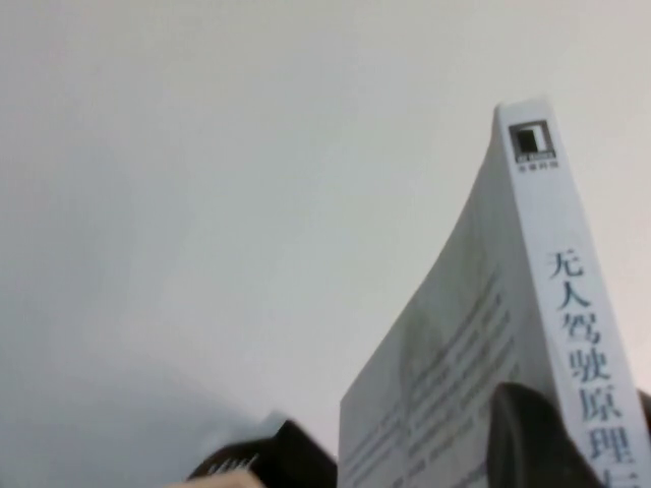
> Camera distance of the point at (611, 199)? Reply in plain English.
It's 450 millimeters away.
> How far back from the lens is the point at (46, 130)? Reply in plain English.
The point at (46, 130) sits about 468 millimeters away.
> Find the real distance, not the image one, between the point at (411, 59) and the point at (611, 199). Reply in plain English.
Looks like 178 millimeters.
